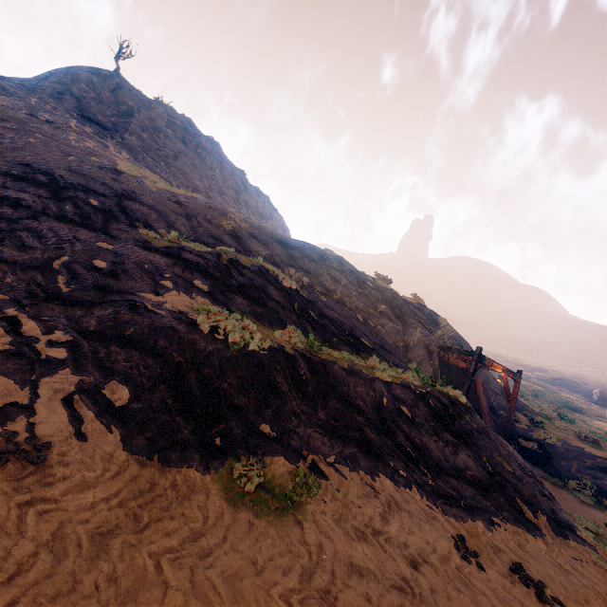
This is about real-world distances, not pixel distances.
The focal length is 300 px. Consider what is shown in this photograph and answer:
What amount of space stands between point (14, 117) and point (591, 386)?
3339 inches

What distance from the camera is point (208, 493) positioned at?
13.9 ft

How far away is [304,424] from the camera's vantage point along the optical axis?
20.8 feet

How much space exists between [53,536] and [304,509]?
3050 mm

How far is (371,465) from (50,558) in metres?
5.22

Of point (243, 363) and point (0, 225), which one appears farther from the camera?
point (0, 225)

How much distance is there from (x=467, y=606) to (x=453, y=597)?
160 mm

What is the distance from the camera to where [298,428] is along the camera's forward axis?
6.16 metres

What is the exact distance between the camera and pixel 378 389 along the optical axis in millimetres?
8141

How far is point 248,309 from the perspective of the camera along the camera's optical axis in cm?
921

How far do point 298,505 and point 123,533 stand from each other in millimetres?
2374

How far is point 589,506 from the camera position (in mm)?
13273

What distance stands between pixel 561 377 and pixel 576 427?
44837mm

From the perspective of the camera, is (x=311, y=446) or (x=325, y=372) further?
(x=325, y=372)

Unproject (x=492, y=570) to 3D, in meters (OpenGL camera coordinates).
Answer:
(3.11, -4.39, -4.99)

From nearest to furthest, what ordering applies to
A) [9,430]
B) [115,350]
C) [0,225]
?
[9,430] → [115,350] → [0,225]

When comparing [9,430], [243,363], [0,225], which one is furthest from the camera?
[0,225]

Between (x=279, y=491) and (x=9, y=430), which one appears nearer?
(x=9, y=430)

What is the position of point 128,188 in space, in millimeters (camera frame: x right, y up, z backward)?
(-7694, 5066, -13344)

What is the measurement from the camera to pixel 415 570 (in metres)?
4.29

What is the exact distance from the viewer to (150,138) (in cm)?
2809

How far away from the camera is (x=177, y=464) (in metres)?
4.43

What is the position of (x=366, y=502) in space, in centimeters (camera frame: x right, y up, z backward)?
(109, -343, -523)
